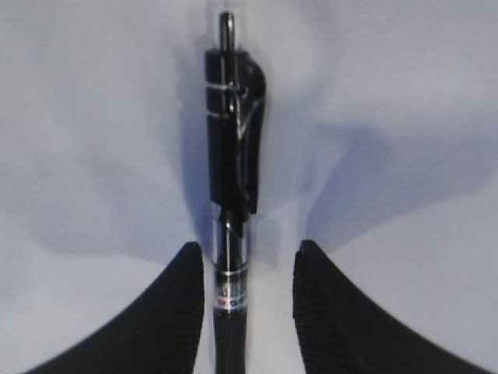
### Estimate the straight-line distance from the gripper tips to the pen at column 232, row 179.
2.6 cm

